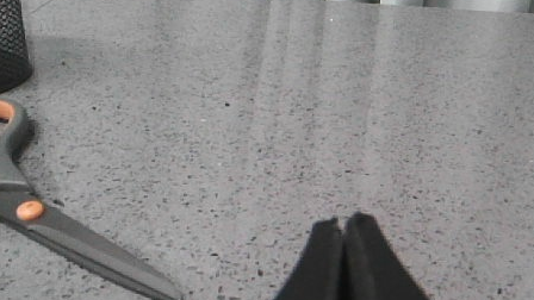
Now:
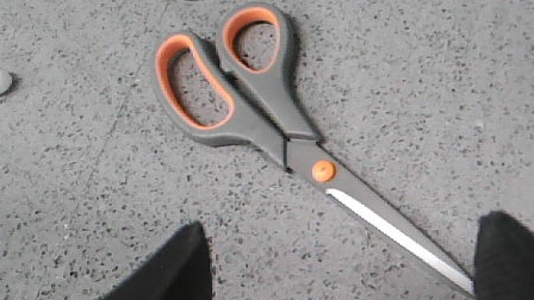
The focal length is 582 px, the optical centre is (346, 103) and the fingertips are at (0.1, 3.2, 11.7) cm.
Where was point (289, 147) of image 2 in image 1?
out of view
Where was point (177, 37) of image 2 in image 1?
out of view
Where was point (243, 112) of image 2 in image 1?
out of view
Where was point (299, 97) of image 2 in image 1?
[21, 168]
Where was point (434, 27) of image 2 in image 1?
[173, 130]
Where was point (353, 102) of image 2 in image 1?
[79, 173]
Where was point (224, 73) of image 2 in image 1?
out of view
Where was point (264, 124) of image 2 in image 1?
out of view
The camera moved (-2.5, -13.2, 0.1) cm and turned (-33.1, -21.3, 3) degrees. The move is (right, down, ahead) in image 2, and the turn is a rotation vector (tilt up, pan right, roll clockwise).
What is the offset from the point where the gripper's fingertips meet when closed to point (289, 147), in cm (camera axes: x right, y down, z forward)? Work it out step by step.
Match in image 1: out of view, so can't triangulate
Estimated depth ≈ 26.7 cm
Right of the camera = (x - centre x) · depth / focal length = (289 - 346) · 26.7 / 582 = -2.6 cm
Down from the camera = (y - centre y) · depth / focal length = (147 - 103) · 26.7 / 582 = 2.0 cm
Offset = (right, down, depth) - fingertips = (-2.6, 2.0, 26.7) - (0.1, 3.2, 11.7) = (-2.7, -1.2, 15.0) cm
Would the fingertips close on that exact spot? no
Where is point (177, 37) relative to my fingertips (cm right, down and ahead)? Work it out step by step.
Match in image 1: out of view, so can't triangulate
Estimated depth ≈ 30.9 cm
Right of the camera = (x - centre x) · depth / focal length = (177 - 346) · 30.9 / 582 = -9.0 cm
Down from the camera = (y - centre y) · depth / focal length = (37 - 103) · 30.9 / 582 = -3.5 cm
Offset = (right, down, depth) - fingertips = (-9.0, -3.5, 30.9) - (0.1, 3.2, 11.7) = (-9.1, -6.7, 19.2) cm
Would the fingertips close on that exact spot? no
